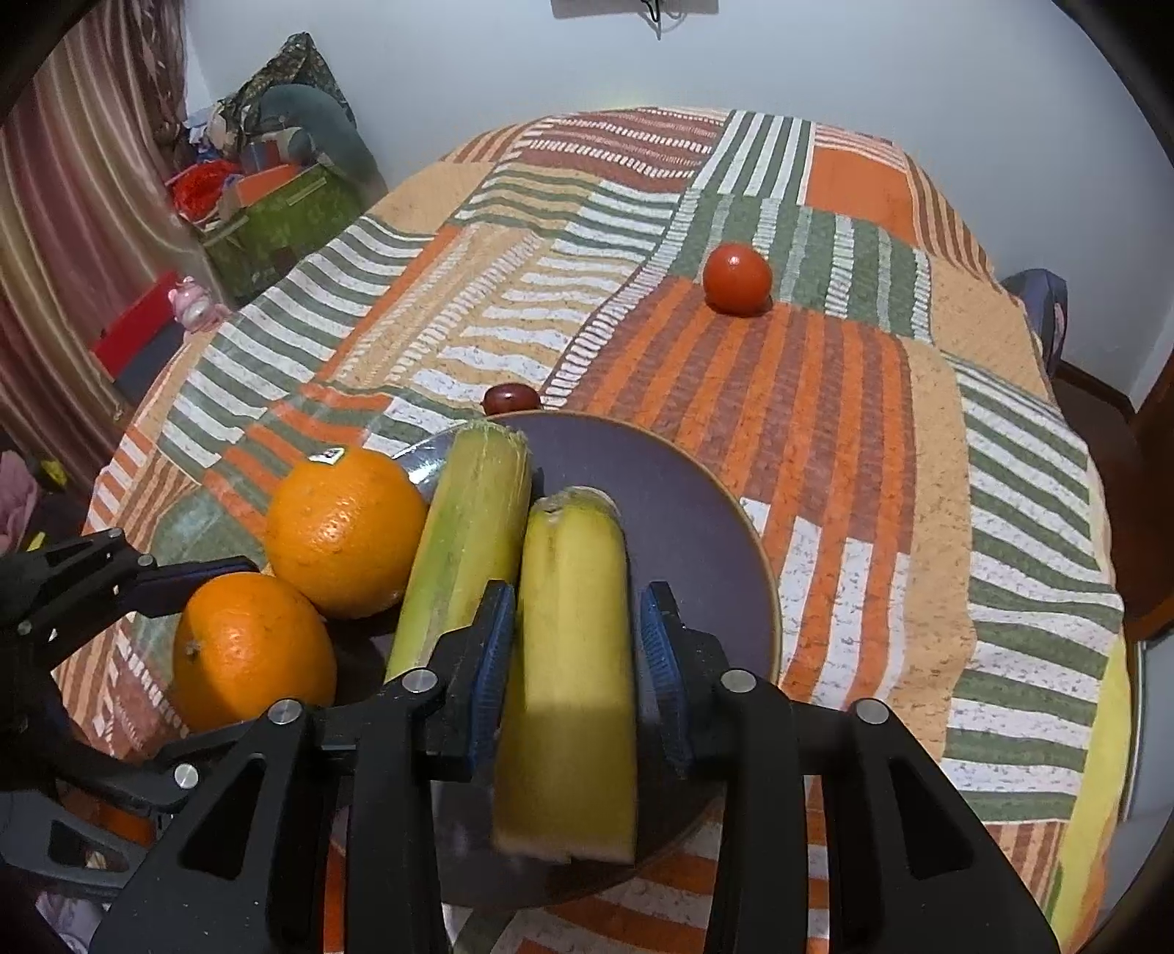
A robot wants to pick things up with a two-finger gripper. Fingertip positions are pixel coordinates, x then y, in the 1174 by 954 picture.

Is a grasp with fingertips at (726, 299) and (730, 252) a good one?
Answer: Yes

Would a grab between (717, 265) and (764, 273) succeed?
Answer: No

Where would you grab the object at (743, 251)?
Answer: [[695, 262], [785, 286]]

